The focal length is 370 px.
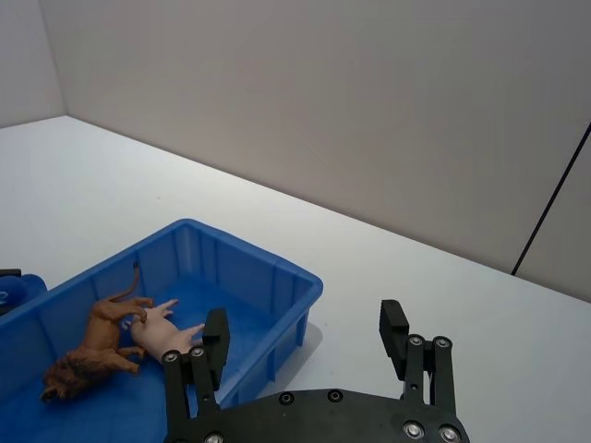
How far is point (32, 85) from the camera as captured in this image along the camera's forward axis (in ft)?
2.54

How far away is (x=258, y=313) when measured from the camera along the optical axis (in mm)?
375

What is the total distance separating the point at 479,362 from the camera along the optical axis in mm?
348

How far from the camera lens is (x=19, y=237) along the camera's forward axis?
46.1cm

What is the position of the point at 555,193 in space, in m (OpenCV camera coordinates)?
(0.300, -0.033, 0.413)

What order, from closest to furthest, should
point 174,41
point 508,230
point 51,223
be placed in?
point 508,230
point 51,223
point 174,41

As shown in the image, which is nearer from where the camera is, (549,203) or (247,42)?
(549,203)

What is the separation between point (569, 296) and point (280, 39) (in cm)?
50.2

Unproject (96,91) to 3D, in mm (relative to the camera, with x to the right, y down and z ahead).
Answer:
(-419, -277, 766)

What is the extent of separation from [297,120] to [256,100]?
7.8cm

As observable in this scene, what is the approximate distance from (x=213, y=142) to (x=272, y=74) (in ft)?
0.59

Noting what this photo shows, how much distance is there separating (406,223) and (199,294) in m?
0.31

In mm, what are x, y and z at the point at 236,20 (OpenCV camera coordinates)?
(-83, -294, 528)

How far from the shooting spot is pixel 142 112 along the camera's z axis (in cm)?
71.7

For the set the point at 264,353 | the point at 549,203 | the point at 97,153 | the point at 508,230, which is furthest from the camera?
the point at 97,153

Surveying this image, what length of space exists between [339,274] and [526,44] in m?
0.32

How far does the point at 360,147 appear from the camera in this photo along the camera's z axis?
1.685ft

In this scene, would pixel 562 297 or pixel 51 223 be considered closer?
pixel 562 297

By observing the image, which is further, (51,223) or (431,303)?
(51,223)

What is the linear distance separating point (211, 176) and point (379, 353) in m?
0.43

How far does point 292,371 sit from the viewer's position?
32.5 centimetres

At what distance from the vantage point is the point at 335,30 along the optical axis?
46.3cm

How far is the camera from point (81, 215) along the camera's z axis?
51.4cm
